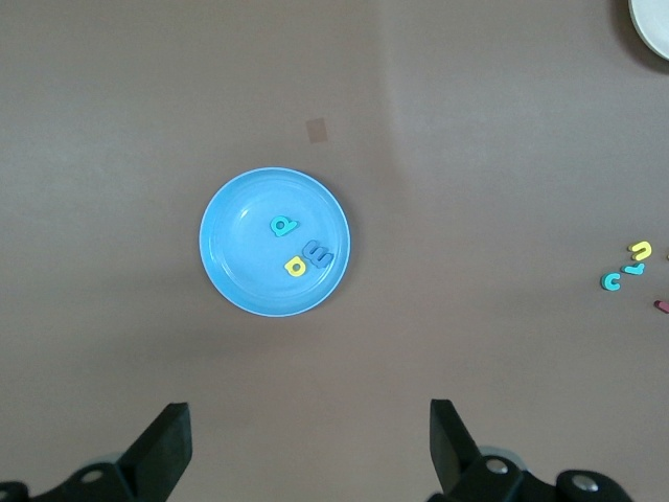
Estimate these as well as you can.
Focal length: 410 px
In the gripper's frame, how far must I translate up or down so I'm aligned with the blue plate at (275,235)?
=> Up: 5.5 centimetres.
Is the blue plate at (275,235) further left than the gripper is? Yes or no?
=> Yes.
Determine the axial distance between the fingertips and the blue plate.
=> About 39.4 centimetres.
